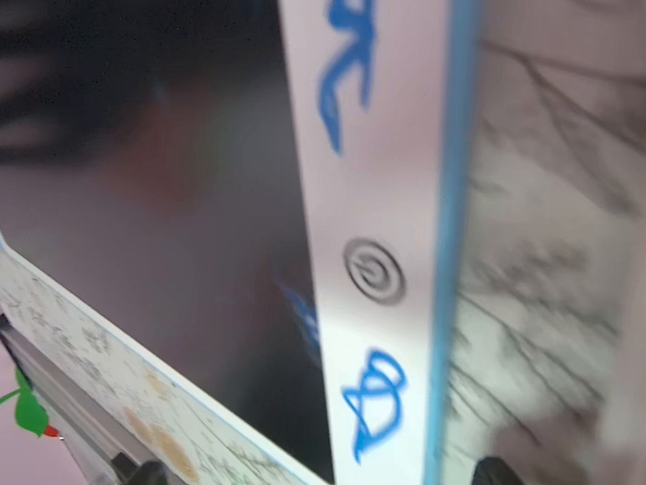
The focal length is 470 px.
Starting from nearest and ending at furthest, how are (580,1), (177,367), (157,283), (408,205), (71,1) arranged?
(580,1), (408,205), (71,1), (157,283), (177,367)

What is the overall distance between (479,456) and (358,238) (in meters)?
0.052

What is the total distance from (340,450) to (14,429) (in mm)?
569

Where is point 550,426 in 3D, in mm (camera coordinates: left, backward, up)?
(-41, -86, -31)

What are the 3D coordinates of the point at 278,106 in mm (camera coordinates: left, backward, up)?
(8, -87, 24)

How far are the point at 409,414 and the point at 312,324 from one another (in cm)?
3.0

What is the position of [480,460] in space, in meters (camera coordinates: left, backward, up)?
(-0.031, -0.095, -0.040)

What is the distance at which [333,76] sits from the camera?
7.6 centimetres

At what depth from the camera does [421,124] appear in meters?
0.071

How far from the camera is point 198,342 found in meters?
0.166

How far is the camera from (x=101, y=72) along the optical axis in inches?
4.55

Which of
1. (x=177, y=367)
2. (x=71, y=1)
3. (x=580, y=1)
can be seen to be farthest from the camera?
(x=177, y=367)

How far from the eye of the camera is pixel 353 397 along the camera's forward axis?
0.396 feet

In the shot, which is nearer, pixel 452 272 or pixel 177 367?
pixel 452 272

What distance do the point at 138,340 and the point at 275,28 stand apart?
0.535 ft

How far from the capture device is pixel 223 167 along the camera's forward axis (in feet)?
0.347

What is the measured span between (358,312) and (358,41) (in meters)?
0.054

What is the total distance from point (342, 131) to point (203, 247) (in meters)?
0.064

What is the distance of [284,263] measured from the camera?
0.363ft

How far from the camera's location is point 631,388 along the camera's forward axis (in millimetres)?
72

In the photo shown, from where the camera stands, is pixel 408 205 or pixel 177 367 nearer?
pixel 408 205

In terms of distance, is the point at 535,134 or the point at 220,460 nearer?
the point at 535,134

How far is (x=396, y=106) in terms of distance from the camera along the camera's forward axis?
0.237 feet
